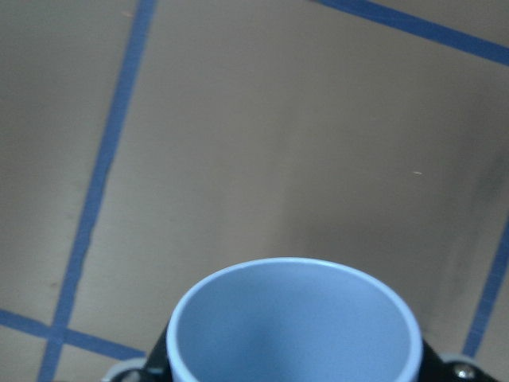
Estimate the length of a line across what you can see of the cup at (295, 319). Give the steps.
True size ≈ 8.5 cm
Endpoints: (170, 319), (415, 319)
Size in pixels = 415 − 170 = 245 px
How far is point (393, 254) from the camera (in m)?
0.22
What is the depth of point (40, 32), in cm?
21.1
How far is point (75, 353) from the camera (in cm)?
22.3
